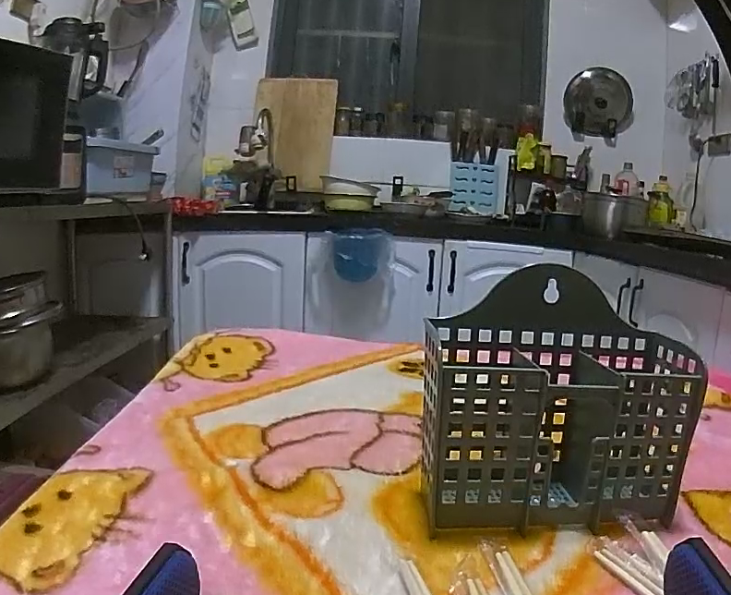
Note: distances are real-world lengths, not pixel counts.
[INFO] point column 718, row 152 to point column 518, row 110 straight line: 2.8 feet
[INFO] depth reading for point column 656, row 102: 6.9 feet
[INFO] sensor-to-point column 363, row 125 distance: 7.4 feet
[INFO] farther one between point column 718, row 152 and point column 470, row 416: point column 718, row 152
[INFO] point column 214, row 410 or point column 518, row 110 farther away: point column 518, row 110
